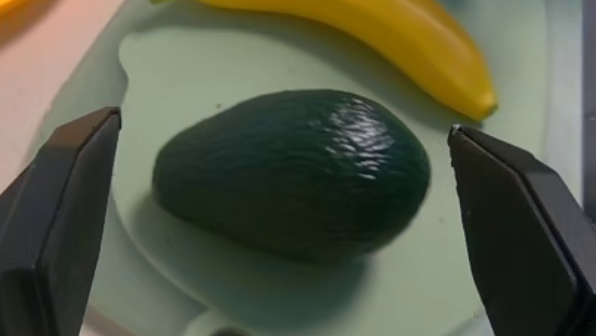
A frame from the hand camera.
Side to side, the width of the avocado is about 5.2 cm.
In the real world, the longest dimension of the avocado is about 7.8 cm.
